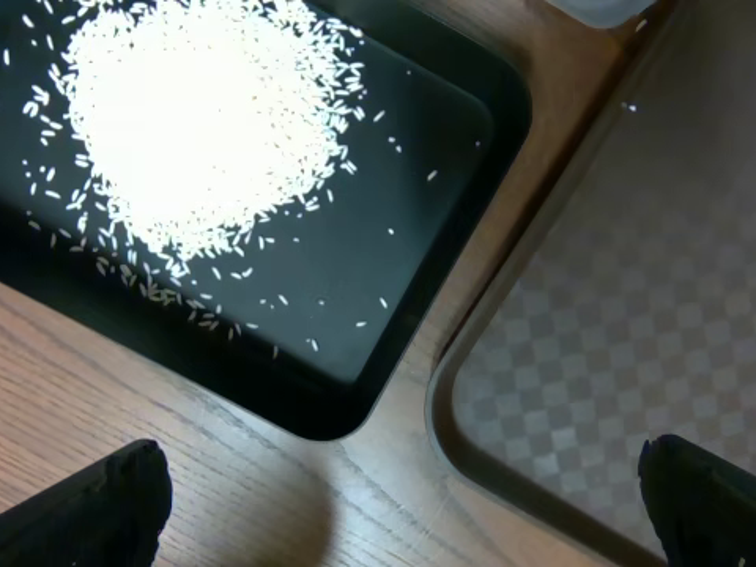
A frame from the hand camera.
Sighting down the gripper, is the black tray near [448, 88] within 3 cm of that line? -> no
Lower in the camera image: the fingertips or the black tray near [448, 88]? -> the fingertips
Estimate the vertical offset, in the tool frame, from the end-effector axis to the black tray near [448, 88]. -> up 0.049 m
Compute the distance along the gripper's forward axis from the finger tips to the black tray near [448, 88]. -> roughly 0.193 m
